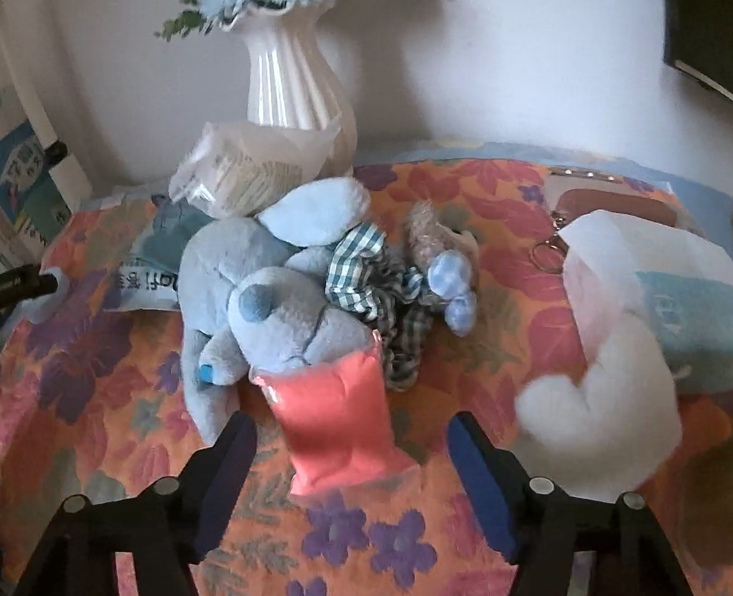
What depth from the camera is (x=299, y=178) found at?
175 mm

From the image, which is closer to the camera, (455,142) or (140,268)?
(140,268)

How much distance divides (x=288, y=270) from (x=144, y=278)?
0.391 feet

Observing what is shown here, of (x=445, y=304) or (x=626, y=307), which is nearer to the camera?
(x=626, y=307)

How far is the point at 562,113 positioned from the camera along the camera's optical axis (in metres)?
0.304

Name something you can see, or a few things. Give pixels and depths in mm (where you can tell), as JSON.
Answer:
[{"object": "checked fabric toy", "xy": [389, 290], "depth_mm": 160}, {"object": "flowered cloth", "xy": [356, 546], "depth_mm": 116}, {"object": "blue plush toy", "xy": [256, 290], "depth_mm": 133}, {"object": "tissue pack", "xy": [689, 307]}, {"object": "white vase", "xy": [289, 79], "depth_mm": 216}, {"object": "white plush", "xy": [606, 412], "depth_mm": 90}]

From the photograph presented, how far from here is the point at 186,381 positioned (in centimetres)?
14.7

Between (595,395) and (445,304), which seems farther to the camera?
(445,304)

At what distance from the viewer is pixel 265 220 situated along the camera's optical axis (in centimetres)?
16.8

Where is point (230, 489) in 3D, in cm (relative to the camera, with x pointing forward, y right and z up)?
(7.9, -3.8, -5.3)

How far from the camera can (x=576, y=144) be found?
32.9 cm

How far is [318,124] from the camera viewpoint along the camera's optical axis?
238 millimetres

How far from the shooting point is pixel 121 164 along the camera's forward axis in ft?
1.245

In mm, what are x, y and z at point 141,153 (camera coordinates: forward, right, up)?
(370, -308, 211)

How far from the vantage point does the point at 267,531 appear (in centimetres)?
12.3

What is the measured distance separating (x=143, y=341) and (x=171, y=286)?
4.6cm

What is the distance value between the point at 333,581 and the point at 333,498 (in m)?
0.039

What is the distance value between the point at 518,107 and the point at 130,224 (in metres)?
0.453
